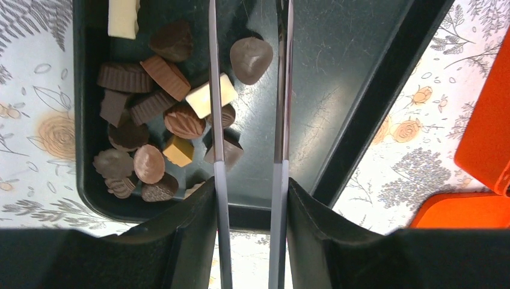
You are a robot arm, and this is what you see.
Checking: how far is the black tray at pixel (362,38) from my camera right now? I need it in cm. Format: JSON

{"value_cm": 21.1}

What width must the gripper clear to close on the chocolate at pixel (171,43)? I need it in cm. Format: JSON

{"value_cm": 2.7}

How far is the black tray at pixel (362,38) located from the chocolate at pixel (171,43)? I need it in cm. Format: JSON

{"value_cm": 15.0}

